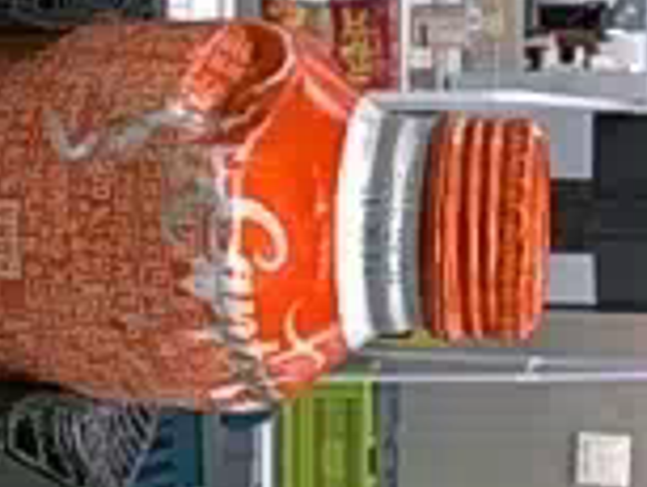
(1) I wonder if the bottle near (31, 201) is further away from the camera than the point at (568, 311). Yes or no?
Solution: No
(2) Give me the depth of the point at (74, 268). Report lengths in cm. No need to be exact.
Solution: 14
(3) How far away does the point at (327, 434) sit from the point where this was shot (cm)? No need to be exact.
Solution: 200
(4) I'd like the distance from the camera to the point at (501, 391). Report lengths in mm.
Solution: 2199
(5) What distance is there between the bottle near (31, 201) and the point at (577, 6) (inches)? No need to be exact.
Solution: 339
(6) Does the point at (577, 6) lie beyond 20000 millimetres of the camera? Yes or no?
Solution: No
